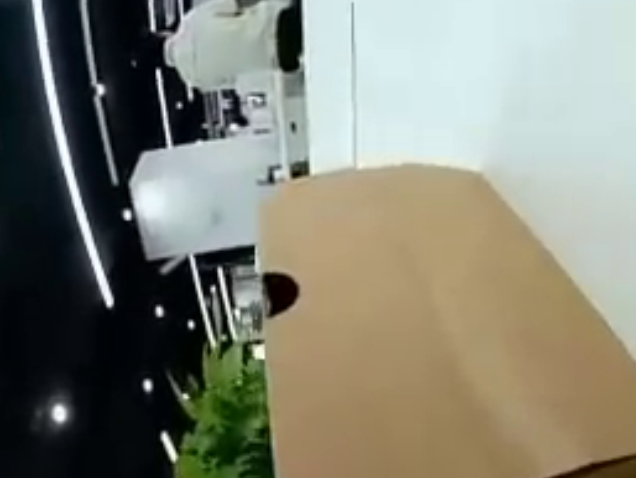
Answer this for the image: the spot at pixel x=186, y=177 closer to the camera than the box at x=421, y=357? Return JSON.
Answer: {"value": false}
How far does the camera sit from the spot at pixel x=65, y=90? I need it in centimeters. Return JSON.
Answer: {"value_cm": 440.7}
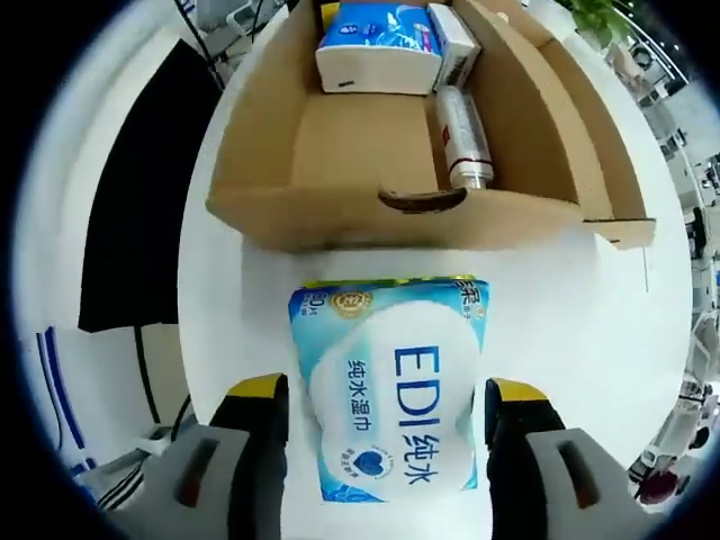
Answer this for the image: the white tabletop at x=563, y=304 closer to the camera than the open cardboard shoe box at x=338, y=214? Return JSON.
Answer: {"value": false}
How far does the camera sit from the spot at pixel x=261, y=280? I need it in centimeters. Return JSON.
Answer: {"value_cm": 15.4}
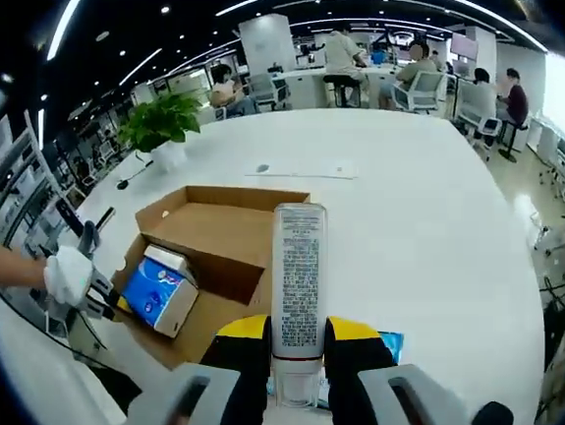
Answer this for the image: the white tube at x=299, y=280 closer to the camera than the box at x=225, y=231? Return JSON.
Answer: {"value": true}
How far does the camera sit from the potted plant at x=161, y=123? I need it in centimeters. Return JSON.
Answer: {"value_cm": 61.7}
